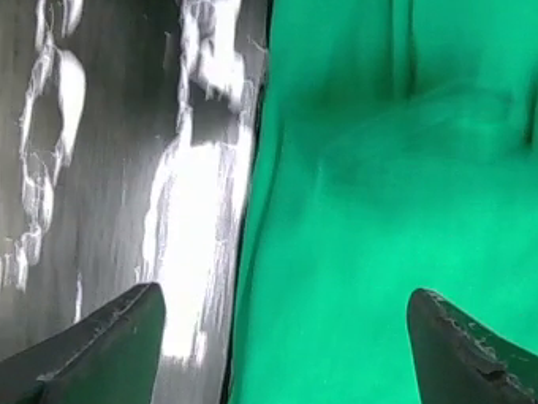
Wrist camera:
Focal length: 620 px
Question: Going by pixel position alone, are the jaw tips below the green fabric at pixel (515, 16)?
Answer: Yes.

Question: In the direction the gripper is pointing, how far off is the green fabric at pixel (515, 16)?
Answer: 15.0 centimetres forward.

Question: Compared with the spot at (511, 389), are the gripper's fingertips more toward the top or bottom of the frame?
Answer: The gripper's fingertips are closer to the top edge than the spot at (511, 389).

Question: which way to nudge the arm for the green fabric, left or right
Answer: I'd say right.

